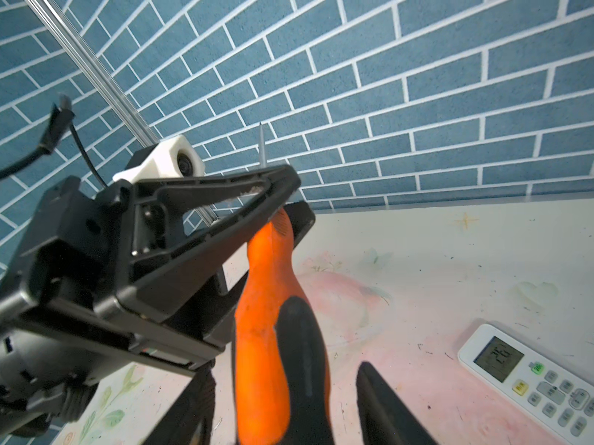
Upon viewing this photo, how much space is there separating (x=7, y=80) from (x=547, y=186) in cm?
96.8

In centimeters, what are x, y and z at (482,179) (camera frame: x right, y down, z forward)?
(30.8, -6.6, 44.4)

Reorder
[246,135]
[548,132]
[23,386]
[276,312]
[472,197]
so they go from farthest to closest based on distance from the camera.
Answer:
[246,135]
[472,197]
[548,132]
[23,386]
[276,312]

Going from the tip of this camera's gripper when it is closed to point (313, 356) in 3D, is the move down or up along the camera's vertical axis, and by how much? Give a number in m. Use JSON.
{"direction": "up", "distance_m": 0.018}

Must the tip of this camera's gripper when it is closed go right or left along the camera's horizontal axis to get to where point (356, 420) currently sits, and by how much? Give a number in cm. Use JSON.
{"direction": "right", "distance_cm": 7.6}

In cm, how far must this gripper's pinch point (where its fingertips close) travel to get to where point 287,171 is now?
8.1

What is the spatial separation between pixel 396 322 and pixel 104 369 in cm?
34.1

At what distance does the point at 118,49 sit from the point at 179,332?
67.0 centimetres

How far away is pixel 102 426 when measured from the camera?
42.1cm

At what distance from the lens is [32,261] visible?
0.074m

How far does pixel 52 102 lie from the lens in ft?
1.694

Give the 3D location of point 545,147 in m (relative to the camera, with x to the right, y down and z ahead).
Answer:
(0.349, -0.099, 0.381)

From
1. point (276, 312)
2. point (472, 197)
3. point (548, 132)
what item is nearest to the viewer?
point (276, 312)

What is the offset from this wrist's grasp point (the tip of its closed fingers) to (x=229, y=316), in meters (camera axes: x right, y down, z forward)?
(-0.026, -0.012, 0.026)

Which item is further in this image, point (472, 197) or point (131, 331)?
point (472, 197)

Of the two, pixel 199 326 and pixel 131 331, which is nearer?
pixel 131 331

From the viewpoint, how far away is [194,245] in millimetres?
96

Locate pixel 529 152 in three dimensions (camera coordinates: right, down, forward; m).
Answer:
(0.337, -0.095, 0.393)

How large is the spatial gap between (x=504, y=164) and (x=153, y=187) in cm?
49.5

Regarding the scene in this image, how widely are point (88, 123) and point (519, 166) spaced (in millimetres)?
856

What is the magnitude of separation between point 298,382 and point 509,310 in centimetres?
36.0

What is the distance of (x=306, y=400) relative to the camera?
0.063m

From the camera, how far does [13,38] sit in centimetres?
47.5

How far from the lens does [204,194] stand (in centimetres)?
12.2

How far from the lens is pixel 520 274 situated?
0.338 m

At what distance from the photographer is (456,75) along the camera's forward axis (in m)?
0.360

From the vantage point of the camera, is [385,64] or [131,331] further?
[385,64]
